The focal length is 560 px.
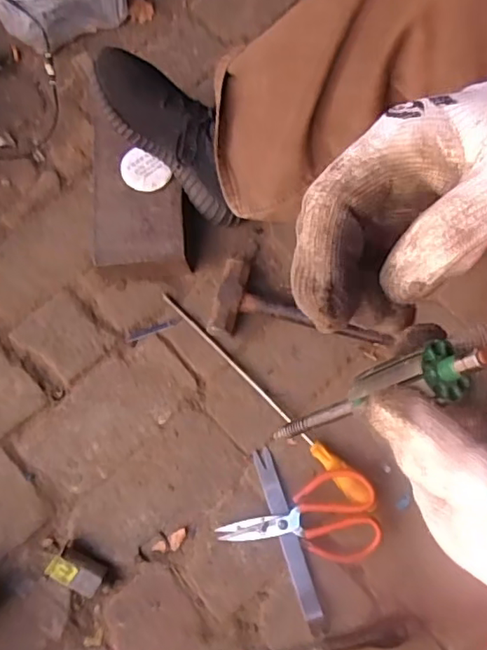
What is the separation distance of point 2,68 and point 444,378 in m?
0.893

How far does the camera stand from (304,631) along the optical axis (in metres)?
0.662

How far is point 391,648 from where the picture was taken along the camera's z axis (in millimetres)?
642

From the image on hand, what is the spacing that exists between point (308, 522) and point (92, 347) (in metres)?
0.359

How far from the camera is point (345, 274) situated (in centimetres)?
20.3

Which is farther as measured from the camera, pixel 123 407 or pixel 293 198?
pixel 123 407

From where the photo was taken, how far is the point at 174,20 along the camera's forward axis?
0.884 m

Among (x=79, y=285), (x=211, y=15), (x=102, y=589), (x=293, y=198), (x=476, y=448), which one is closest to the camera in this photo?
(x=476, y=448)

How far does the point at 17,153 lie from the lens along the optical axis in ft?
2.759

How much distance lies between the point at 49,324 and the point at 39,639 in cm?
38.6

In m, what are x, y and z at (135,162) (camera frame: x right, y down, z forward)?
(-0.139, -0.212, 0.759)

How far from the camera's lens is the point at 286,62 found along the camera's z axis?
0.531 metres

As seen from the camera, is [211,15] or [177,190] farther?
[211,15]

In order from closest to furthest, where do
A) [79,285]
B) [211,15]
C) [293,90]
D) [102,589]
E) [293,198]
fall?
[293,90]
[293,198]
[102,589]
[79,285]
[211,15]

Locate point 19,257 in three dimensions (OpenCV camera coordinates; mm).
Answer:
(-297, -89, 787)

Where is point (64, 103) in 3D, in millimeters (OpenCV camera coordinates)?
(-262, -328, 874)

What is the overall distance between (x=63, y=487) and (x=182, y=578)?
187 mm

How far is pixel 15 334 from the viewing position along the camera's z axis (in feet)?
2.530

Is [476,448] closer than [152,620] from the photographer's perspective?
Yes

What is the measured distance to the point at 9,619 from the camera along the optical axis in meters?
0.690

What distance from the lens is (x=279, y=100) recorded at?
552mm

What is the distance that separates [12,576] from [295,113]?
0.627 meters

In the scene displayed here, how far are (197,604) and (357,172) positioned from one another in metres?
0.627
